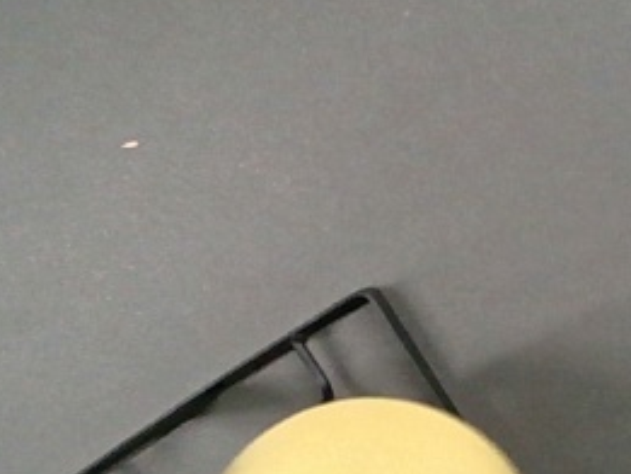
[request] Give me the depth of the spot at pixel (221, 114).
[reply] The camera depth at the spot at pixel (221, 114) is 282 mm.
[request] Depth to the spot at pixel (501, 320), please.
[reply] The distance between the lens and the spot at pixel (501, 320) is 266 mm.
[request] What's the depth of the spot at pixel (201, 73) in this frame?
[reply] From where the picture was taken, the spot at pixel (201, 73) is about 283 mm away.
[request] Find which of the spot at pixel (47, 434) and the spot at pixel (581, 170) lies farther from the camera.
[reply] Of the spot at pixel (47, 434) and the spot at pixel (581, 170), the one farther from the camera is the spot at pixel (47, 434).
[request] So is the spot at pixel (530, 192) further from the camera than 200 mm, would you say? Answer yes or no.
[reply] Yes.
